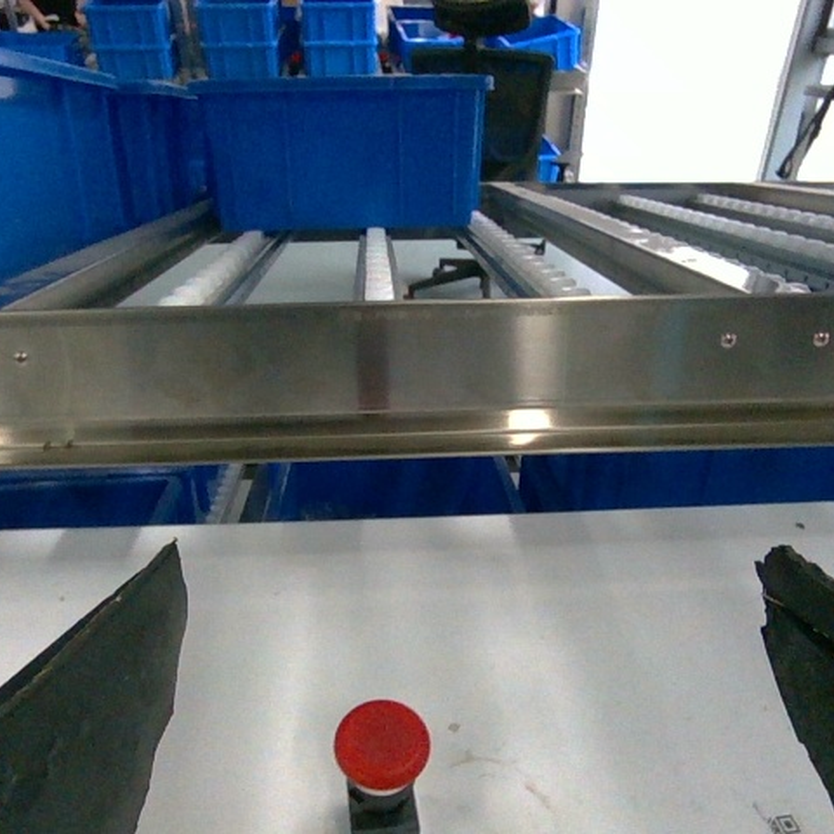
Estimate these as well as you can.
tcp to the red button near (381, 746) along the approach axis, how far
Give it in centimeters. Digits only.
9.8
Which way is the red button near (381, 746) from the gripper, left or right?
left
